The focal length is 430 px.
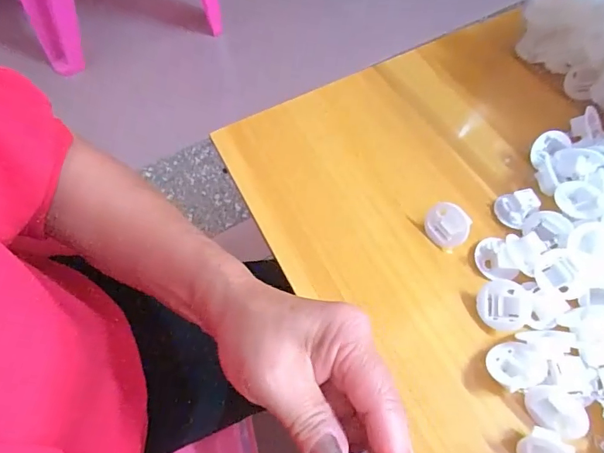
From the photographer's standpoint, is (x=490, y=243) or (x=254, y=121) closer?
(x=490, y=243)

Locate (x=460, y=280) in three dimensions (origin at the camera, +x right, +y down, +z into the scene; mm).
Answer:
(114, 39, 309)

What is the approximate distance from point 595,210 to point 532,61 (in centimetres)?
17.7

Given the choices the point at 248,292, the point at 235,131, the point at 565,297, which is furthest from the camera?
the point at 235,131

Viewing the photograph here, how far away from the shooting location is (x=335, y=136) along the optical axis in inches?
14.68

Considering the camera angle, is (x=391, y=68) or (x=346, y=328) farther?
(x=391, y=68)

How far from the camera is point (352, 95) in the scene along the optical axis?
0.40 metres

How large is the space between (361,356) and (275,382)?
0.134ft

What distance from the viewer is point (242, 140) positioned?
0.38 meters

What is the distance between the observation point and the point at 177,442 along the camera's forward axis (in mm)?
418

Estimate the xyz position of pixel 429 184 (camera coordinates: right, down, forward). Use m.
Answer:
(0.104, -0.035, 0.350)

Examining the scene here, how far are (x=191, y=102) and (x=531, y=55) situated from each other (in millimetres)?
1403

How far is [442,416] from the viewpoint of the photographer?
268 mm

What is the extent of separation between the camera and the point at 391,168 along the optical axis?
357mm

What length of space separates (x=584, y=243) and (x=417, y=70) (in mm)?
219

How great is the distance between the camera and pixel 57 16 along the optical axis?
1.08 metres

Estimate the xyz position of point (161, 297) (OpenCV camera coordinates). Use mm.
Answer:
(-86, 44, 264)

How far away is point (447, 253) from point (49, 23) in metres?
1.21

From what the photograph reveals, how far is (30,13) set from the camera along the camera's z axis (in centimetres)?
108.1

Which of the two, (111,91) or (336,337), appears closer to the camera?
(336,337)

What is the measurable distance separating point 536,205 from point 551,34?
6.59 inches

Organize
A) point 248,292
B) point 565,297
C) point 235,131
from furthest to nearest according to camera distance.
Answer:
point 235,131
point 565,297
point 248,292

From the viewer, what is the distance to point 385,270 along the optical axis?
0.32 metres
